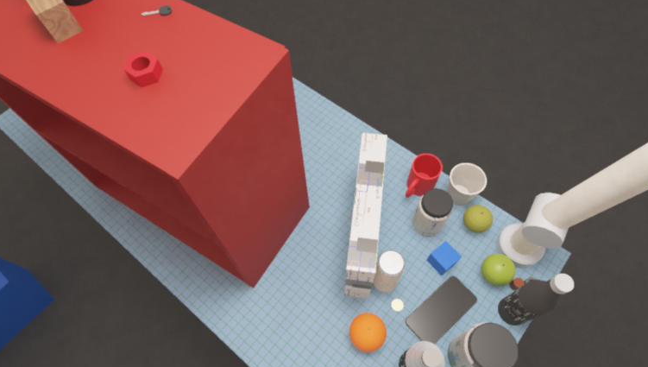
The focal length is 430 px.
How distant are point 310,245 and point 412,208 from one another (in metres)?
0.260

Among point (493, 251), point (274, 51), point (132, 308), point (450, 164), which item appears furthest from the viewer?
point (450, 164)

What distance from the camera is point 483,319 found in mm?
896

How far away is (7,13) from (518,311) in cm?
99.1

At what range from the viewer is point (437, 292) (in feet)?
3.009

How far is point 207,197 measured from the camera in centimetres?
57.0

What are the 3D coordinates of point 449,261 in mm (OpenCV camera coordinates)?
(268, 165, 909)

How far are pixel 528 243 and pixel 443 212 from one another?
0.181 metres

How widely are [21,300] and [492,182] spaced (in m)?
1.792

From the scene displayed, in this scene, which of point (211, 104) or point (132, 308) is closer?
point (211, 104)

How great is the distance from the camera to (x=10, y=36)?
1.990 ft

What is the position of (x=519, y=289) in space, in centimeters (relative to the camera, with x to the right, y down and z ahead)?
(37.0, 20.0, 80.8)

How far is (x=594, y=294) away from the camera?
153.5 cm

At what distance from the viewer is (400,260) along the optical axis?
2.700 ft

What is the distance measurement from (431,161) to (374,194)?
252 millimetres

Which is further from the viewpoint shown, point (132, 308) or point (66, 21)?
point (132, 308)

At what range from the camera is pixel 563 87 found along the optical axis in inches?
77.62

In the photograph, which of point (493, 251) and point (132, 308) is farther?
point (132, 308)

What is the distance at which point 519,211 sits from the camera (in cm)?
169.1

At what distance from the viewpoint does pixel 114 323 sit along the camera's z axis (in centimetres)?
152.9

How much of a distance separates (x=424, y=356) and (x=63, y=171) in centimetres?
97.6

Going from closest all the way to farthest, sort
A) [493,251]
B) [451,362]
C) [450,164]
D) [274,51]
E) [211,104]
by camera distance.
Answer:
[211,104]
[274,51]
[451,362]
[493,251]
[450,164]

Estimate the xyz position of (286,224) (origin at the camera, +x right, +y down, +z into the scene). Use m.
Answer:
(-0.081, 0.089, 0.932)
